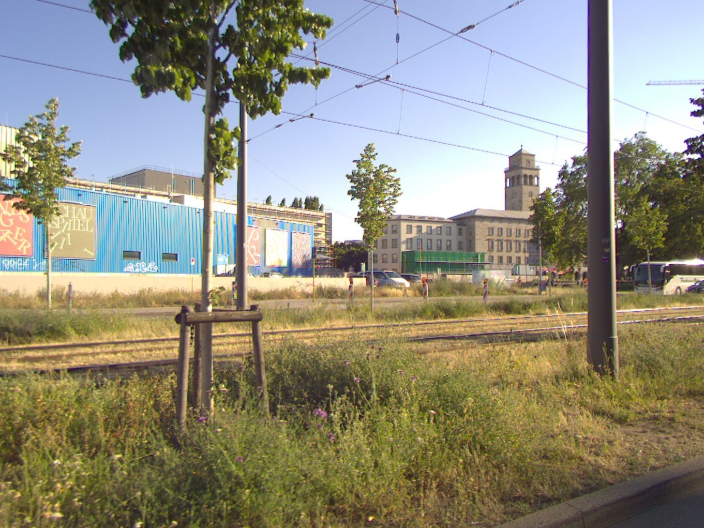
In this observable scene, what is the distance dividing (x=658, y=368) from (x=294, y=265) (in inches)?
2375

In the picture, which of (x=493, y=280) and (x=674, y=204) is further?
(x=674, y=204)

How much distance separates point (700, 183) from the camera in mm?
11624

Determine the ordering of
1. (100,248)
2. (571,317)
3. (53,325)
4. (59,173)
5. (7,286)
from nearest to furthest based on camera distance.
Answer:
(53,325), (59,173), (571,317), (7,286), (100,248)

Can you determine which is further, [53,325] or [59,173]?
[59,173]

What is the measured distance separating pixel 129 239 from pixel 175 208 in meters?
6.22

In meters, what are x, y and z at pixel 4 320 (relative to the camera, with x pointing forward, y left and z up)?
(10.50, 7.64, -1.19)

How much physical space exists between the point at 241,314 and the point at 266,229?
58.4 meters

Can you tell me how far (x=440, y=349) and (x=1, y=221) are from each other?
37.0 m

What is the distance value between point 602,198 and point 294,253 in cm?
6004

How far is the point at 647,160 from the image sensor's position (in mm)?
81533

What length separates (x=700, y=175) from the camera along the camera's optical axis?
11376 millimetres

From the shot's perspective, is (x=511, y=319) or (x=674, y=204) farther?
(x=674, y=204)

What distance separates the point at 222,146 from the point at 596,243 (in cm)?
543

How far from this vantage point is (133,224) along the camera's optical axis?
44.7 m

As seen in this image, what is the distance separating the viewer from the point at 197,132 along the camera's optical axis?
399 centimetres

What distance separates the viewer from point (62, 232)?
127ft

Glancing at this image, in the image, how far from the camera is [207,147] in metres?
3.98

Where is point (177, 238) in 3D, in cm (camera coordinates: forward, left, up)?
(4924, 1740, 244)

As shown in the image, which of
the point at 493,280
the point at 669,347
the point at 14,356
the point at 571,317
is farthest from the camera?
the point at 493,280

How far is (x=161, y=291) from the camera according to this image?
84.0 ft

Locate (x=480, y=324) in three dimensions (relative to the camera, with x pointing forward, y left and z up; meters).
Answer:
(15.40, -3.72, -1.69)

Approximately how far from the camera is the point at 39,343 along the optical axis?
33.4ft
